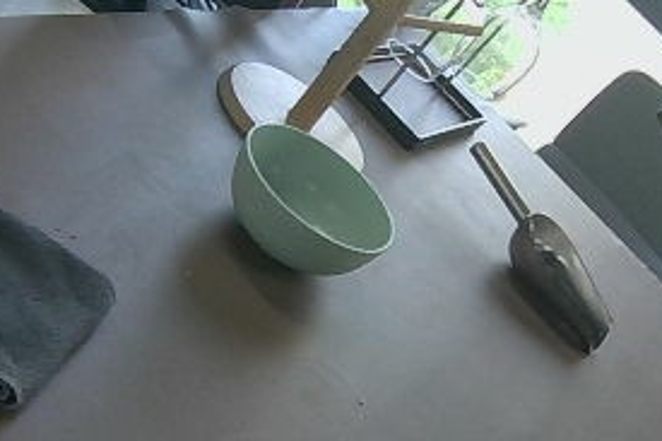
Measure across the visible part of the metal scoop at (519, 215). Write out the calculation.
Physical size ≈ 23.5 cm
Opposite edges: (479, 143), (593, 348)
Apparent size = √((593 − 479)² + (348 − 143)²) = 235 px
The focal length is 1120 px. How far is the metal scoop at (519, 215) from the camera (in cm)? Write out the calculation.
Distance = focal length × physical size / apparent size = 1120 × 23.5 / 235 = 112.0 cm
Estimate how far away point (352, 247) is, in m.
0.796
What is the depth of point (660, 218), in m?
2.289
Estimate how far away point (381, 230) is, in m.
0.862
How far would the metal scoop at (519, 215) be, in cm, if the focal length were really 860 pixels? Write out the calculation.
Distance = focal length × physical size / apparent size = 860 × 23.5 / 235 = 86.0 cm
